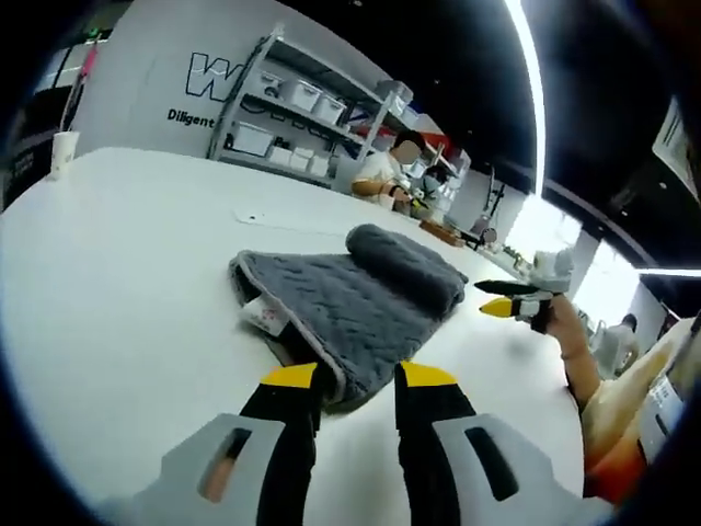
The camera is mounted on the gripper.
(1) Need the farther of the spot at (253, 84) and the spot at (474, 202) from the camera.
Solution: spot at (474, 202)
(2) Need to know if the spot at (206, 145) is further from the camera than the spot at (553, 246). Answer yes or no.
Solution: no
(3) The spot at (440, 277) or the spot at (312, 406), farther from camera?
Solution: spot at (440, 277)
